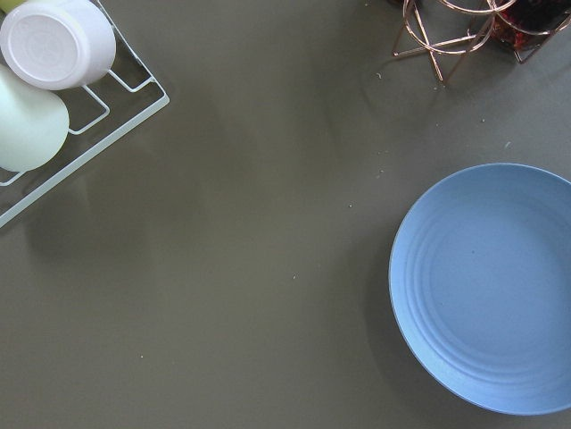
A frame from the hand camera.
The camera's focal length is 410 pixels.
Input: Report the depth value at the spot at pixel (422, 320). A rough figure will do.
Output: 0.39 m.
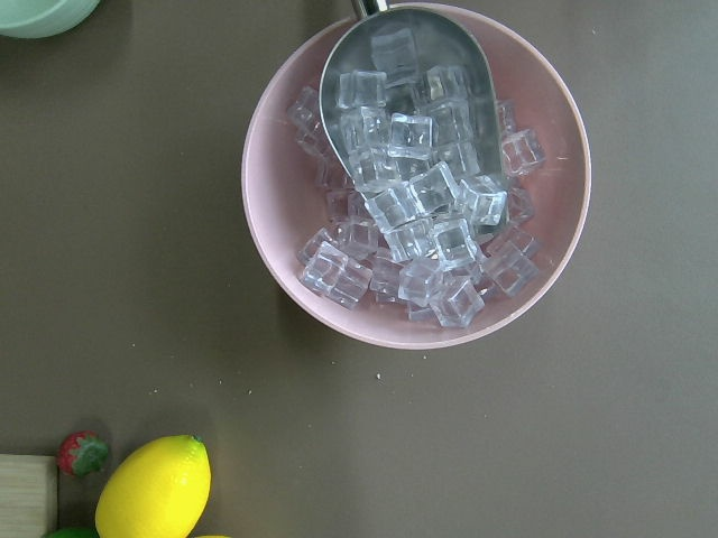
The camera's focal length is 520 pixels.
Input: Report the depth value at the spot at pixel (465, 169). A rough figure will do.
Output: 0.31 m.
